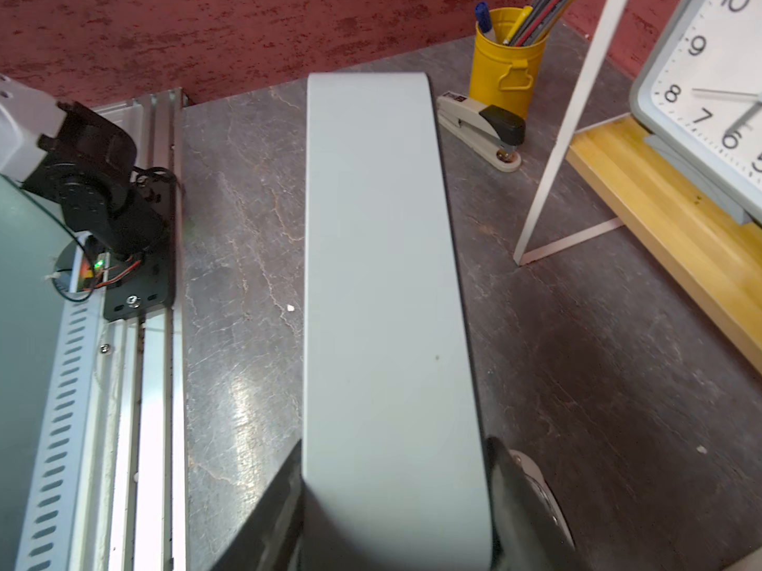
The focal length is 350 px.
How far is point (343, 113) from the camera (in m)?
0.109
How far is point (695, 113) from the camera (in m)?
0.243
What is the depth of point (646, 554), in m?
0.267
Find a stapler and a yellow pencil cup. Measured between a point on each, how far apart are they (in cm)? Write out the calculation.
Stapler: at (489, 128), depth ≈ 46.2 cm
Yellow pencil cup: at (503, 73), depth ≈ 45.0 cm
Difference in the image plane ≈ 6.2 cm
Depth difference = 46.2 − 45.0 = 1.2 cm
Total distance = √(difference in the image plane² + depth difference²) = √(6.2² + 1.2²) = 6.3 cm
